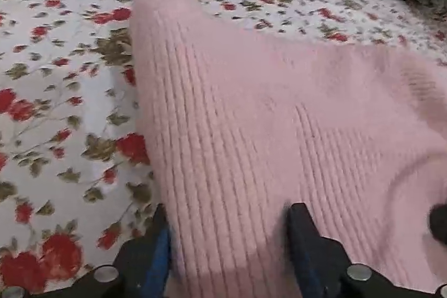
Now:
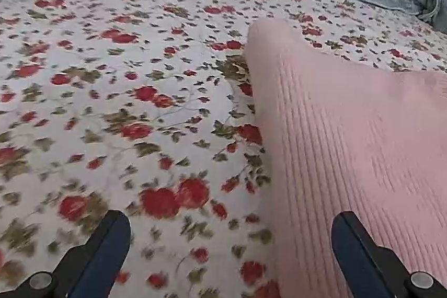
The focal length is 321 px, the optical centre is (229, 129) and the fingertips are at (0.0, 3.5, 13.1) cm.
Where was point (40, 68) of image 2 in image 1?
out of view
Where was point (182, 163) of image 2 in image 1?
[44, 211]
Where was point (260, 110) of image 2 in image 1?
[145, 115]
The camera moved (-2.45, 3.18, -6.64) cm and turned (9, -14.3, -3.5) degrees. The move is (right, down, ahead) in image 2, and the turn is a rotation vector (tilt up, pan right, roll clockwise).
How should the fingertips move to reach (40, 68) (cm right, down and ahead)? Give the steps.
Same point in image 1: out of view, so can't triangulate
Depth by eye ≈ 25.4 cm
Right of the camera ≈ -17.3 cm
Down from the camera ≈ -5.6 cm
Offset = (right, down, depth) - fingertips = (-17.3, -5.6, 25.4) - (0.0, 3.5, 13.1) = (-17.3, -9.1, 12.3) cm
Between the fingers? no
